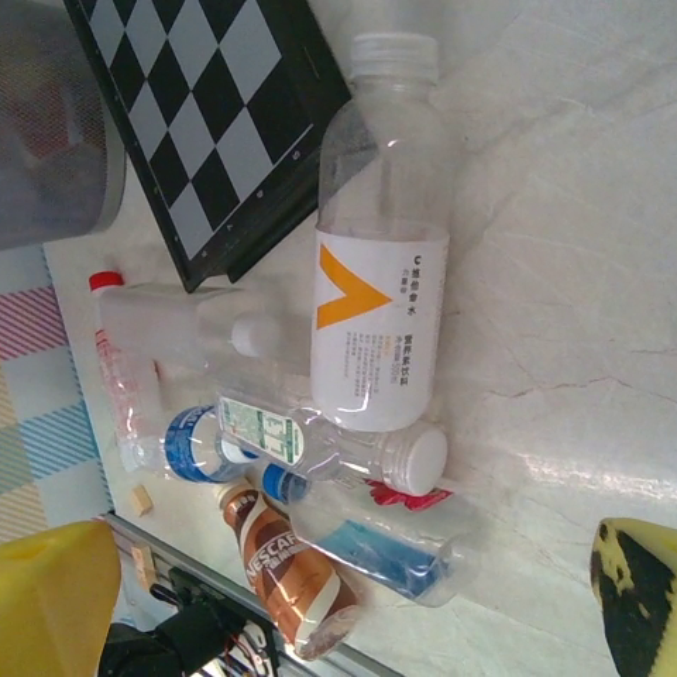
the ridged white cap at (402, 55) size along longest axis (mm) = 38
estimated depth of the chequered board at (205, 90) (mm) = 336
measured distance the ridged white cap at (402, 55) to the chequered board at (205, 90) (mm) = 151
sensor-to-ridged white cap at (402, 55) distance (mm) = 237
